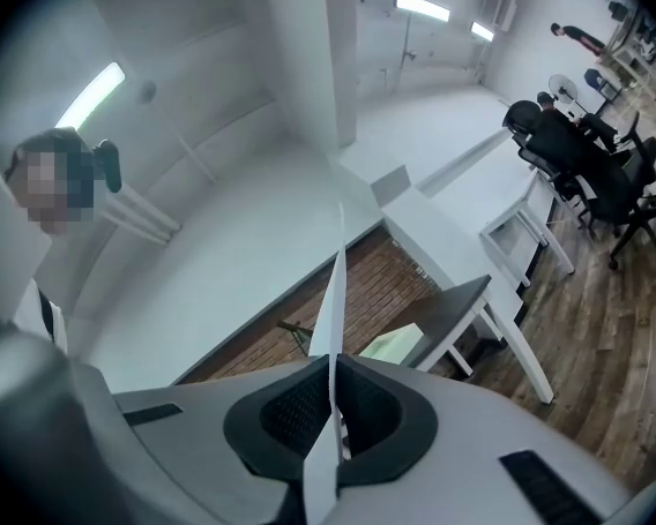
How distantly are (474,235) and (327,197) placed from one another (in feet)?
4.77

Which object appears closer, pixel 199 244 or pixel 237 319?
pixel 237 319

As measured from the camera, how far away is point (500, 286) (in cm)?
99.7

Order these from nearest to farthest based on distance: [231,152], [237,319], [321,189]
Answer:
1. [237,319]
2. [321,189]
3. [231,152]

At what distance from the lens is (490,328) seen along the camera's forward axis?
91.1cm

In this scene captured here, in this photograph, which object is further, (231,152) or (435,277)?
(231,152)

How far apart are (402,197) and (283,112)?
169.5cm

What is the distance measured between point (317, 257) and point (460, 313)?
1.02m

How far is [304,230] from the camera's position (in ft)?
4.64

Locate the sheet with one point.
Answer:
[334,300]

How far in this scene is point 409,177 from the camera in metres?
1.48

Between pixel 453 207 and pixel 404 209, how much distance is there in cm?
68.6

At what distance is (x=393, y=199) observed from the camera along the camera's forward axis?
1360 mm

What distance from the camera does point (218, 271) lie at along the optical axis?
54.42 inches

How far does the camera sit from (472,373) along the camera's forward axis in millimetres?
921

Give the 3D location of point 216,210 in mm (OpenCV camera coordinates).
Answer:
(-1150, -537, 1619)

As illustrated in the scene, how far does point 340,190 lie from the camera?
1.52 m

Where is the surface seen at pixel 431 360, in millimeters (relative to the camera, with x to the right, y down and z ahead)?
(312, 299, 435)
